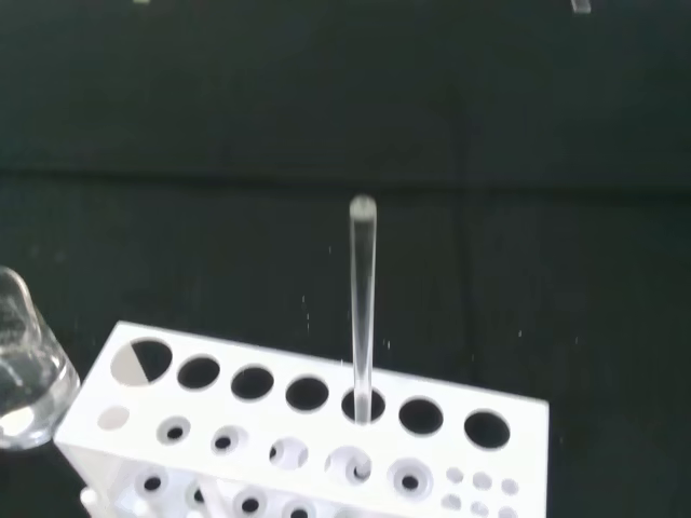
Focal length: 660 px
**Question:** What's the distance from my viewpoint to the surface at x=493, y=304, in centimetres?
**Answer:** ~47 centimetres

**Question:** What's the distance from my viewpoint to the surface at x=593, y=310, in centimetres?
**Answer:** ~47 centimetres

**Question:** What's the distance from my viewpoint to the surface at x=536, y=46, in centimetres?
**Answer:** ~70 centimetres

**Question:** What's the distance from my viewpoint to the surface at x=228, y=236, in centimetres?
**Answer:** ~52 centimetres

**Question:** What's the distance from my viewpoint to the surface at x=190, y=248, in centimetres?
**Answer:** ~51 centimetres

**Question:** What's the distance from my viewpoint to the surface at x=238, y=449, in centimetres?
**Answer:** ~31 centimetres

